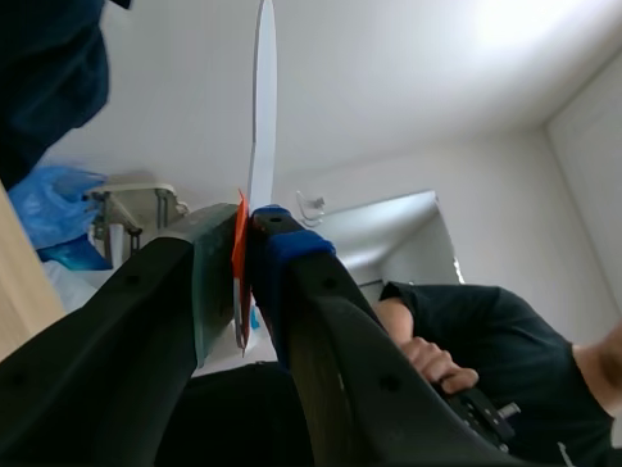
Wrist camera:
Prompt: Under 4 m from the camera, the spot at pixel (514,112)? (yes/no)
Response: Yes

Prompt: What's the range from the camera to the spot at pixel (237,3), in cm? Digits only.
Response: 127.0

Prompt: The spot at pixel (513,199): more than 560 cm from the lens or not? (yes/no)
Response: No

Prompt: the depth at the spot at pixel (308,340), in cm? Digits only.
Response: 8.7

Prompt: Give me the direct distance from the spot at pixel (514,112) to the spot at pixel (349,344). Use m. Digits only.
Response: 2.493

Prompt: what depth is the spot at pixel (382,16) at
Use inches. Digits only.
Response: 57.0

